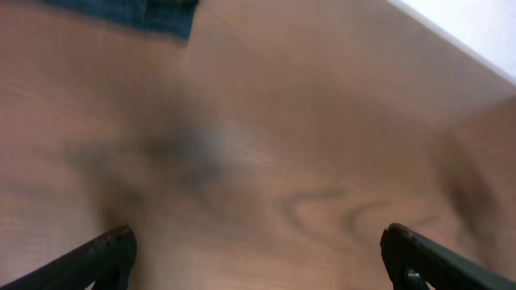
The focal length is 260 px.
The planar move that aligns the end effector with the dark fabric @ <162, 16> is 4.3 inches left and 2.9 inches up.
